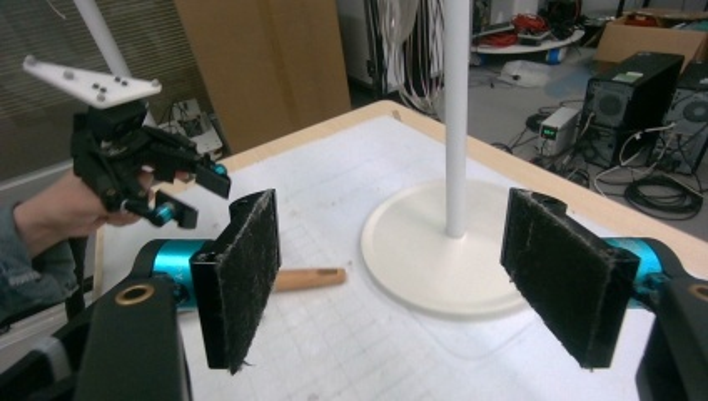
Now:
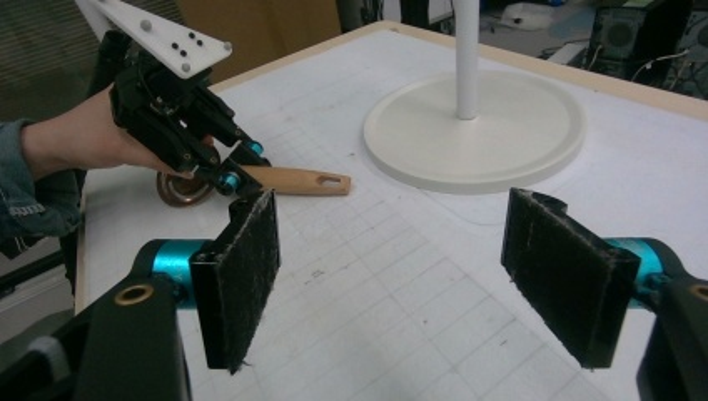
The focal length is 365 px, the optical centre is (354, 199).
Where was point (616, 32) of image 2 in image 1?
[607, 103]
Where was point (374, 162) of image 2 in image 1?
[369, 276]
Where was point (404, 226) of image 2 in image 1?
[393, 352]
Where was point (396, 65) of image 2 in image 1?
[395, 161]
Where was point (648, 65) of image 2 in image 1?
[637, 136]
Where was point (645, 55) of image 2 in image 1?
[634, 126]
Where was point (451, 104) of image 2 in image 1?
[441, 217]
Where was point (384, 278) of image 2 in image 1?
out of view
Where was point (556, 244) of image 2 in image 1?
on the gripper
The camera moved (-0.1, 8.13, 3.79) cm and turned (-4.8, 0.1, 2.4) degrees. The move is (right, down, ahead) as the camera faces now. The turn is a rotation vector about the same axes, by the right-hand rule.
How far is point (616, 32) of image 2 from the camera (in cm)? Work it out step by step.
Match in image 1: (607, 103)
Lens distortion: small
Corrected for the turn = (607, 103) rotated by (4.8, -0.1, -2.4) degrees = (608, 59)
Shift in y = 59 - 32 = 27 px
Pixels from centre = 59 - 199 = -140 px
Depth = (focal length * move down - pixels from centre * move ahead) / shift = (365 * 8.13 - (-140) * 3.79) / 27 = (2967.45 - (-530.6)) / 27 = 3498.05 / 27 = 129.6 cm
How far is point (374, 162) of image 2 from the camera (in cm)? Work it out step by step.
Match in image 1: (369, 276)
Lens distortion: small
Corrected for the turn = (369, 276) rotated by (4.8, -0.1, -2.4) degrees = (371, 244)
Shift in y = 244 - 162 = 82 px
Pixels from centre = 244 - 199 = 45 px
Depth = (focal length * move down - pixels from centre * move ahead) / shift = (365 * 8.13 - 45 * 3.79) / 82 = (2967.45 - 170.55) / 82 = 2796.9 / 82 = 34.1 cm
